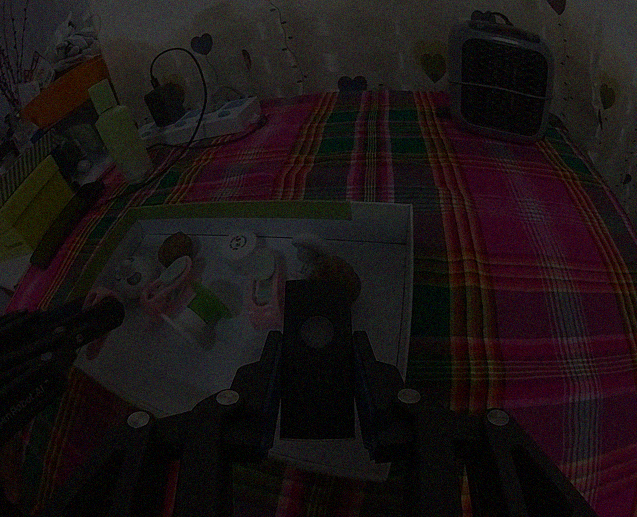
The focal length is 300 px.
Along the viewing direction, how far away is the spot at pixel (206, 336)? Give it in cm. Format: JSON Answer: {"answer_cm": 16.2}
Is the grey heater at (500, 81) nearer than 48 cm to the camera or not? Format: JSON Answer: {"answer": true}
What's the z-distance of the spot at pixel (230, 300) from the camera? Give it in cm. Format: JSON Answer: {"answer_cm": 18.9}
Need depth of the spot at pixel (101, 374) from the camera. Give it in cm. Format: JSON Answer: {"answer_cm": 16.4}
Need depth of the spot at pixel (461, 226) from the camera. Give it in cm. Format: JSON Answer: {"answer_cm": 19.5}
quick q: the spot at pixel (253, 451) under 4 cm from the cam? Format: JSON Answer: {"answer": false}
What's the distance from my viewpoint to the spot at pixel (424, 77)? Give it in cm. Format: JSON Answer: {"answer_cm": 39.9}
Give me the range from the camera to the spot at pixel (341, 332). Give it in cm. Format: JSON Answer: {"answer_cm": 11.0}
